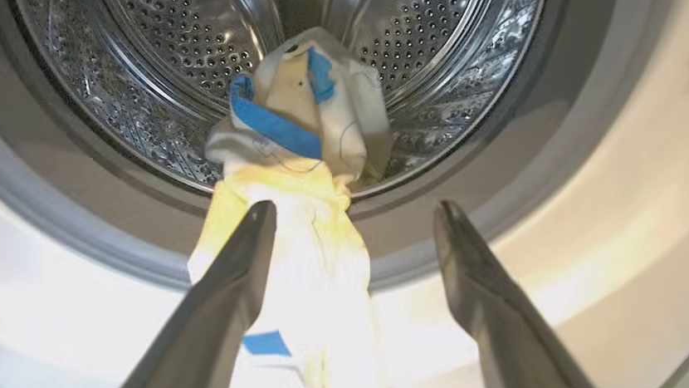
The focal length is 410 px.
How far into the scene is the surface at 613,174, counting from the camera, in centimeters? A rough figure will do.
It's roughly 22 cm from the lens.
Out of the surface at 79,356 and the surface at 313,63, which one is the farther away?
The surface at 313,63 is the farther one.
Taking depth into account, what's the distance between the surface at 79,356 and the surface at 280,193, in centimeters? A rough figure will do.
Approximately 17 cm.
